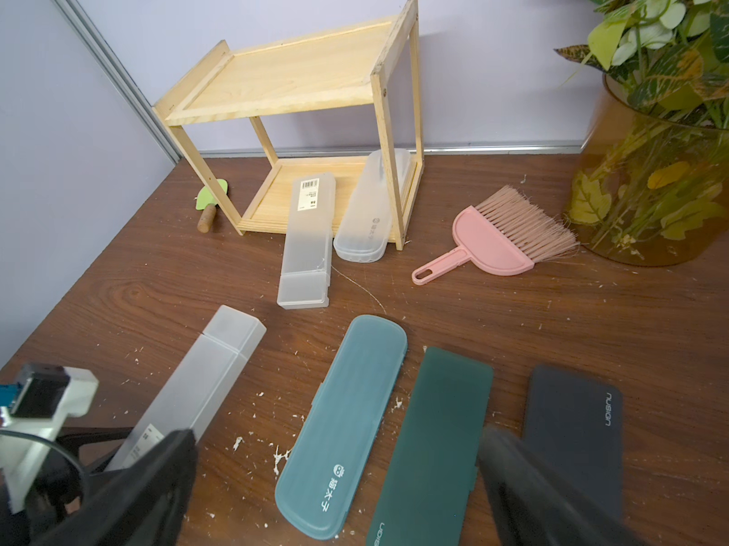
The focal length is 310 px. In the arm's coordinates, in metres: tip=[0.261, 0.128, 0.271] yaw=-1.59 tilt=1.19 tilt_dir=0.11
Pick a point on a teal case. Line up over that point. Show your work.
Teal case: pixel (316, 487)
Going straight down, the gripper lands at: (404, 517)
Offset right in the picture ≈ -0.083 m
Offset up in the picture ≈ 0.023 m
Picture right, in the arm's axes = (cos(yaw), sin(yaw)) = (cos(-1.59), sin(-1.59)) = (-0.019, -1.000)
Picture up, in the arm's axes = (-sin(yaw), cos(yaw)) = (1.000, -0.019)
Move = offset right × picture right + offset up × picture up = -0.083 × (-0.019, -1.000) + 0.023 × (1.000, -0.019) = (0.025, 0.083) m
Goal = tip + move = (0.261, 0.128) + (0.025, 0.083) = (0.286, 0.211) m
Distance to move = √(0.025² + 0.083²) = 0.087 m
Already lined up (within 0.02 m)? 0.087 ≥ 0.02, so no
